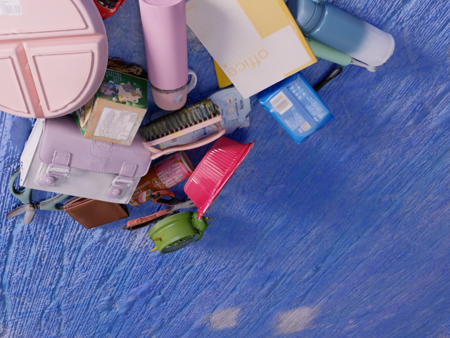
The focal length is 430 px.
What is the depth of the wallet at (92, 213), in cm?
90.1
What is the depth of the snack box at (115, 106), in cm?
69.0
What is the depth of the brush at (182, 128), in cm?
75.1
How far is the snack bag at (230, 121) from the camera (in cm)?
81.3
